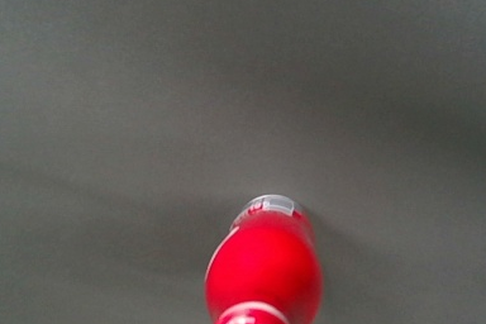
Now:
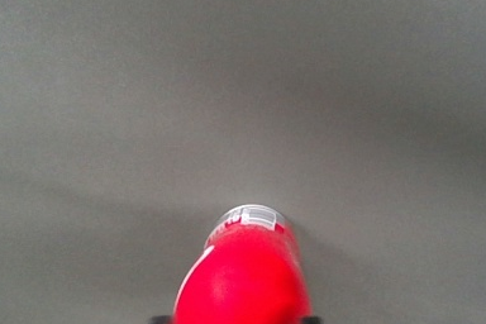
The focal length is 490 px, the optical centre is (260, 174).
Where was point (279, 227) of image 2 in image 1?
[296, 213]
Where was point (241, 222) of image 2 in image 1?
[262, 208]
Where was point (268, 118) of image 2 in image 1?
[287, 116]
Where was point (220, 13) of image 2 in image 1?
[245, 21]
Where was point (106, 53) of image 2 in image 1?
[143, 58]
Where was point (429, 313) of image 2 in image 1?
[434, 296]
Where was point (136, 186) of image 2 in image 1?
[167, 177]
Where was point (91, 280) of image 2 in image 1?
[127, 261]
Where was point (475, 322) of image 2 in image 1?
[476, 305]
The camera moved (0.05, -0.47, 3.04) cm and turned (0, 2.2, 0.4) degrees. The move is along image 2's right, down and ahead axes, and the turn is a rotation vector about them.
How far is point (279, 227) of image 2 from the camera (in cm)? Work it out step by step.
Same point in image 1: (296, 213)
Lens distortion: small
Corrected for the turn = (296, 213) rotated by (0, -2.2, -0.4) degrees = (277, 213)
Disparity in y = 213 - 227 = -14 px
Pixels from centre = 213 - 174 = 39 px
Depth = (focal length * move down - pixels from centre * move ahead) / disparity = (490 * (-0.47) - 39 * 3.04) / (-14) = (-230.3 - 118.56) / (-14) = -348.86 / (-14) = 24.9 cm
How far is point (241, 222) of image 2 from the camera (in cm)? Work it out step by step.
Same point in image 1: (262, 208)
Lens distortion: small
Corrected for the turn = (262, 208) rotated by (0, -2.2, -0.4) degrees = (243, 208)
Disparity in y = 208 - 222 = -14 px
Pixels from centre = 208 - 174 = 34 px
Depth = (focal length * move down - pixels from centre * move ahead) / disparity = (490 * (-0.47) - 34 * 3.04) / (-14) = (-230.3 - 103.36) / (-14) = -333.66 / (-14) = 23.8 cm
